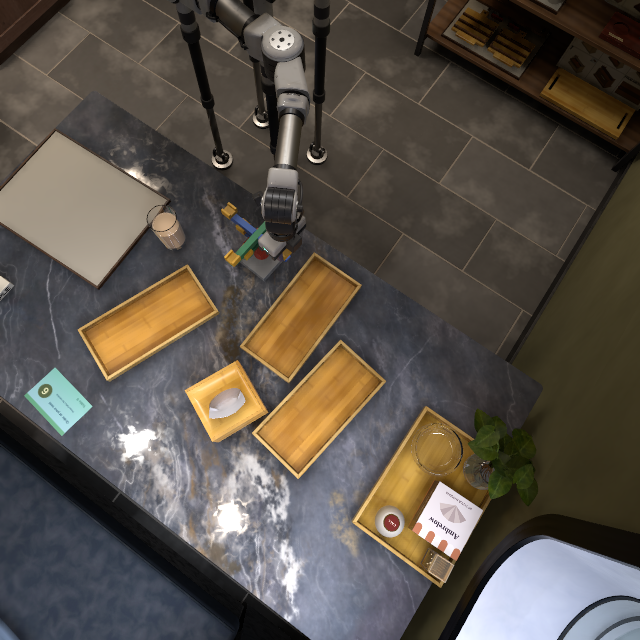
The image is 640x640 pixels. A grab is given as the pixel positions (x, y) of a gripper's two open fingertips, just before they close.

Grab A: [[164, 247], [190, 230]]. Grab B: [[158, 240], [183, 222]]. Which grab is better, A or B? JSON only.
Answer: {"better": "B", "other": "slips"}

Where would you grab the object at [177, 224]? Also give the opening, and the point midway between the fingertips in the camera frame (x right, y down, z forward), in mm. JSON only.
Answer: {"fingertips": [[155, 240], [184, 225]], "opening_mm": 84, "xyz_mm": [-387, -224, 1274]}

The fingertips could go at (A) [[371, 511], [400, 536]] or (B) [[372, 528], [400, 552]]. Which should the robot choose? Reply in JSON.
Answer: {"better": "A", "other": "slips"}

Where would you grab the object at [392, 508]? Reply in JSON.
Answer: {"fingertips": [[381, 538], [396, 503]]}

